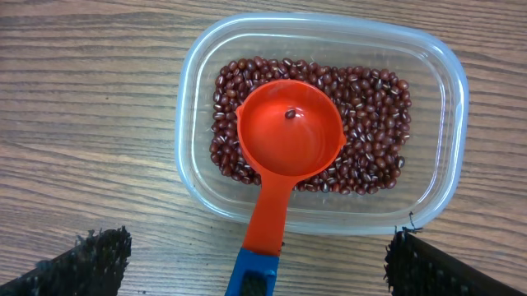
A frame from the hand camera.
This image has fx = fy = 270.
Expressed in the hand's own frame, the displacement to the tub located at (193,82) is 1.5 in to the left, 1.7 in up and 3.0 in forward.
The lateral move that lines the hand up with the scoop located at (287,135) is 0.7 in to the right.
The approach-axis offset between the TCP and the scoop located at (287,135) is 3.6 in.
